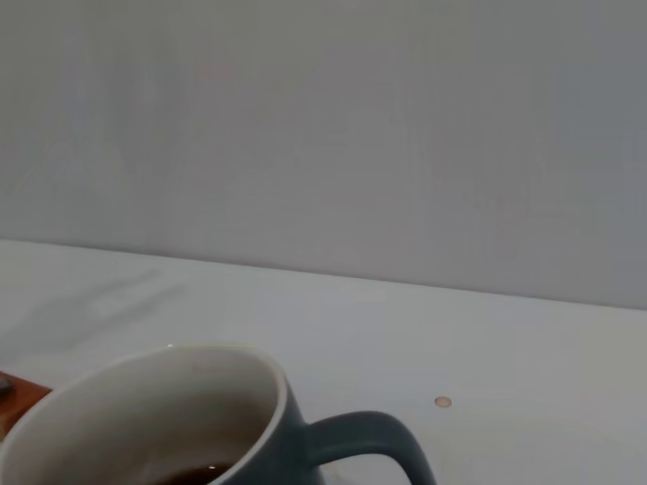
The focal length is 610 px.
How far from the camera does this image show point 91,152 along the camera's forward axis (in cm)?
47.8

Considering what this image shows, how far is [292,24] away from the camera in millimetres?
360

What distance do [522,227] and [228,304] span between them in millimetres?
202

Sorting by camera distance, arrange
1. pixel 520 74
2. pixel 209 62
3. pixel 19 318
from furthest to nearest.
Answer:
pixel 19 318 → pixel 209 62 → pixel 520 74

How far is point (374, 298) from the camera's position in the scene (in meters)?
0.411

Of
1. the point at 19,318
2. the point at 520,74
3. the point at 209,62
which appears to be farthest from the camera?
the point at 19,318

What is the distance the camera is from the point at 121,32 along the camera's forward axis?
0.412 m

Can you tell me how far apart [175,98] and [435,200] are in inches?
7.49

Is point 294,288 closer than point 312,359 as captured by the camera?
No

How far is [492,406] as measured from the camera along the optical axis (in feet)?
1.011

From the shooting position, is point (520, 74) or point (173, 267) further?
point (173, 267)

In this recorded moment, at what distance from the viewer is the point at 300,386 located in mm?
337

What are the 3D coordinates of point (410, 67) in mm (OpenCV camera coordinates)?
(45, -99, 344)

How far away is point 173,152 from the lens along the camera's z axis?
0.445m

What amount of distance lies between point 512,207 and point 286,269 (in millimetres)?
175

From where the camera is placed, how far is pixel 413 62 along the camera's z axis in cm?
34.2

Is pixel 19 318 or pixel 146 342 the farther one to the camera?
pixel 19 318

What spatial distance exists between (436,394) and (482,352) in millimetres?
45

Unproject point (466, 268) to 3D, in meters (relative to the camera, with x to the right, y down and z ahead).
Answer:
(0.088, 0.016, 0.394)

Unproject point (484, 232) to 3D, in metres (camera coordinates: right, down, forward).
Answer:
(0.095, -0.007, 0.376)

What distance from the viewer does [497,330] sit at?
36.5 cm

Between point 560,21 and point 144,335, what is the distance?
30.7 cm

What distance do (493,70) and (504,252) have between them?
0.365 ft
